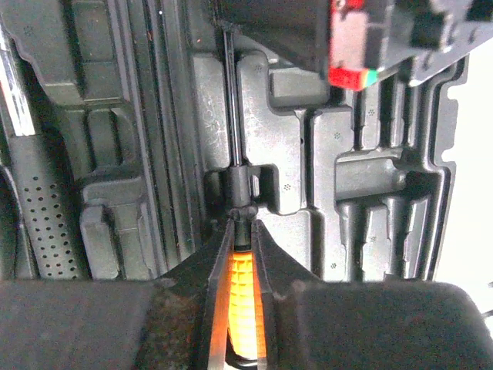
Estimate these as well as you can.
Q1. The thin shaft @ (232, 86) stays where it is. Does the screwdriver @ (41, 179) need to be moved left or right to reach it?
A1. right

Q2. Ignoring horizontal offset, is the thin shaft @ (232, 86) down or up from the screwdriver @ (41, 179) in the frame?
A2. up

